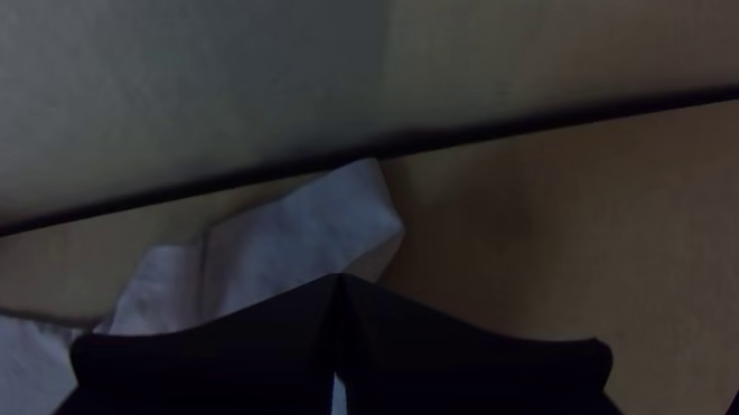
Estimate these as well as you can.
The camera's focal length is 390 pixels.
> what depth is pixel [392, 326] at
approximately 0.062 metres
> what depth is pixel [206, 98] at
approximately 0.141 metres
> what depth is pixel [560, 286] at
approximately 0.142 metres
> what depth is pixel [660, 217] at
approximately 0.137 metres
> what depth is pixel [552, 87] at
approximately 0.148 metres
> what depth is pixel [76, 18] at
approximately 0.088 metres
